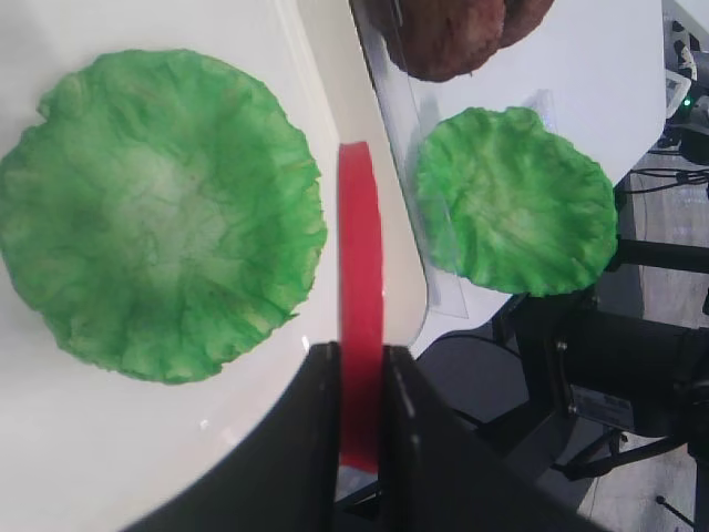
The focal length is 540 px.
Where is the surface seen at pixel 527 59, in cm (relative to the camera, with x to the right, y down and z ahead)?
(12.8, -13.6, 40.8)

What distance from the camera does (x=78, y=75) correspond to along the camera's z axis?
0.561 ft

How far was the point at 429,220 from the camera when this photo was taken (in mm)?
314

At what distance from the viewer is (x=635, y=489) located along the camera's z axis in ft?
10.953

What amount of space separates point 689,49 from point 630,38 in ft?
2.570

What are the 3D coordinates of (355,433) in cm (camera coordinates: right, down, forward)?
(0.0, 3.8, 10.7)

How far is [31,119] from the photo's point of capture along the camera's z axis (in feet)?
0.583

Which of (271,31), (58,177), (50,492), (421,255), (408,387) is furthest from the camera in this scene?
(421,255)

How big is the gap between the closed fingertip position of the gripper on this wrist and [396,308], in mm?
195

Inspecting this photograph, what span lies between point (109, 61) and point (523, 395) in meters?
0.472

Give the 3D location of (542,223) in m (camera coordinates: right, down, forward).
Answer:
(0.104, -0.010, 0.305)

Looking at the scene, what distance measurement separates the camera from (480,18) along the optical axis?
216mm

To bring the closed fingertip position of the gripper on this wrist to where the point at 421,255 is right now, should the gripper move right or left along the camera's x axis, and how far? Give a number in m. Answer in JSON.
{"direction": "right", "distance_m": 0.035}

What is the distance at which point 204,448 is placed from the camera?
0.784 ft

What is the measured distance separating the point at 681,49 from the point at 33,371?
1.336m

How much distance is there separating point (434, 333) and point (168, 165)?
0.718ft

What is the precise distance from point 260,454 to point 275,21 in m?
0.213

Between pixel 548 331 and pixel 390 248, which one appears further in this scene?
pixel 548 331

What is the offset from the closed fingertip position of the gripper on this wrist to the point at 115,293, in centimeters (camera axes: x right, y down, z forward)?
(-8.3, -1.0, 6.5)

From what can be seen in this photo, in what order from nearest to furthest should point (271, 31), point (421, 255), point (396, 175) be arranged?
1. point (271, 31)
2. point (396, 175)
3. point (421, 255)

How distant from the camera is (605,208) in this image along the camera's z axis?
10.85 inches

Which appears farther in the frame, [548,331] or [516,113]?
[548,331]

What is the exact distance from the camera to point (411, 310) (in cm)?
31.0

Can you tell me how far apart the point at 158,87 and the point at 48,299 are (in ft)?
0.259

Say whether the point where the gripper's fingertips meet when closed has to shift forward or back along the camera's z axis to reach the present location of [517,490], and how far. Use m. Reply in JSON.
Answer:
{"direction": "back", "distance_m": 0.055}

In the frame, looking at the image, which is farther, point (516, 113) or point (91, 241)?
point (516, 113)

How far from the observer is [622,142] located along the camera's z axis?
552 mm
